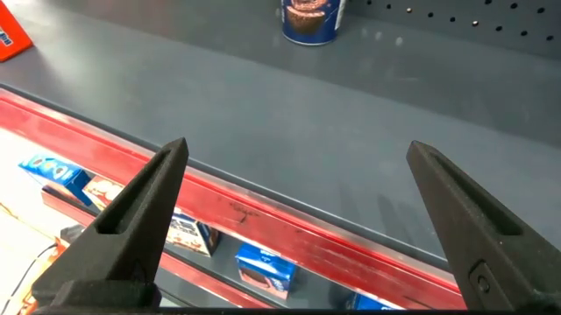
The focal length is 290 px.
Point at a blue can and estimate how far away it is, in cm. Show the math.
Pixel: (312, 17)
Edges: (282, 22), (339, 22)
Size in pixels = 339 - 282 = 57 px
Physical size ~ 6.0 cm
Depth = focal length * physical size / size in pixels = 290 * 6.0 / 57 = 30.5 cm
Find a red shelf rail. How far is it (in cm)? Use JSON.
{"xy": [366, 267], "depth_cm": 18.5}
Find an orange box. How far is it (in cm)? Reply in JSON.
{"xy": [16, 42], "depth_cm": 29.8}
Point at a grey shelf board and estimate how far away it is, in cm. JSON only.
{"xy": [302, 117], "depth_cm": 24.5}
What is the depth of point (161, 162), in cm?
10.5
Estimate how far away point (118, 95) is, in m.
0.260
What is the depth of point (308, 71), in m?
0.279
